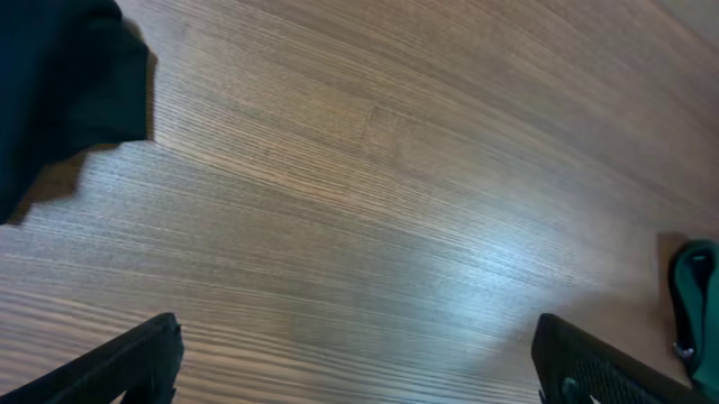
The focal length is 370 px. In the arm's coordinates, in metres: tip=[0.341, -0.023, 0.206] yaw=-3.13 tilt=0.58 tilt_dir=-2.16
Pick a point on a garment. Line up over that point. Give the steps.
Garment: pixel (73, 55)
Spot straight below the gripper: (268, 246)
Gap right in the picture ≈ -0.121 m
Gap up in the picture ≈ 0.122 m
Picture right, in the arm's axes = (cos(yaw), sin(yaw)) = (cos(-3.13), sin(-3.13)) = (-1.000, -0.012)
Picture up, in the arm's axes = (-sin(yaw), cos(yaw)) = (0.012, -1.000)
Move = gap right · picture right + gap up · picture up = -0.121 · (-1.000, -0.012) + 0.122 · (0.012, -1.000) = (0.122, -0.121) m
Target = tip + move = (0.341, -0.023) + (0.122, -0.121) = (0.463, -0.144) m
Length of the move = √(0.122² + (-0.121)²) = 0.172 m
Lined up before the move (within 0.02 m)? 0.172 ≥ 0.02, so no
